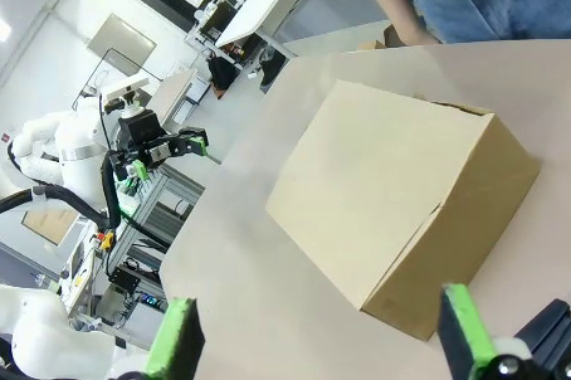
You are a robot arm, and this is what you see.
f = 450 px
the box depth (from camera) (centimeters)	37
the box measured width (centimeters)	18
